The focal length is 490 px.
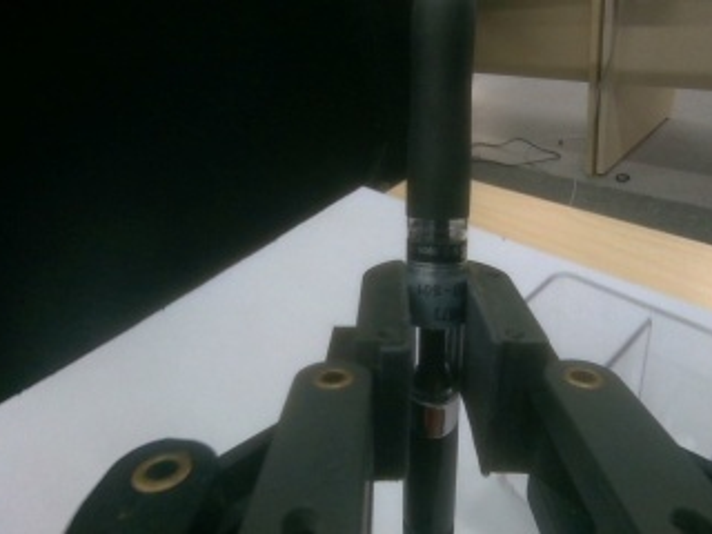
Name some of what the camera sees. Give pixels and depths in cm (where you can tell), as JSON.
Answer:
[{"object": "clear plastic organizer", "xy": [686, 334]}, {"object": "white counter", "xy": [196, 368], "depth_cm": 37.9}, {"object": "dark pen", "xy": [439, 223]}]

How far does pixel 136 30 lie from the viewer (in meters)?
0.795

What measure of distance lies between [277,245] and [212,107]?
539 mm

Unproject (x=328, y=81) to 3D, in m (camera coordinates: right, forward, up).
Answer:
(-0.062, 1.121, 0.428)

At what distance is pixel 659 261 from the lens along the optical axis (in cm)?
37.7

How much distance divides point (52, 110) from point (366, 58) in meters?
0.711

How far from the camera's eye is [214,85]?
91.3cm

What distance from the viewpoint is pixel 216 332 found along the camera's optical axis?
40.8cm

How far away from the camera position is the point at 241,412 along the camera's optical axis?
0.332 metres

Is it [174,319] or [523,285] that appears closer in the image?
[523,285]

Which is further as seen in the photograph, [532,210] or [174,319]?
[532,210]

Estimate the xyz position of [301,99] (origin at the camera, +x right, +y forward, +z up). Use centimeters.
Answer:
(-11.8, 107.7, 37.1)

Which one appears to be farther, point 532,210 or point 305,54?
point 305,54

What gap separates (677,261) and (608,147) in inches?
58.89

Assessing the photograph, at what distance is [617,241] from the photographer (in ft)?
1.342

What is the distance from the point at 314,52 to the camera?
1074 mm

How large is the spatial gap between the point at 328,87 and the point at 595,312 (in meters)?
1.032

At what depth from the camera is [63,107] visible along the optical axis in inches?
29.12
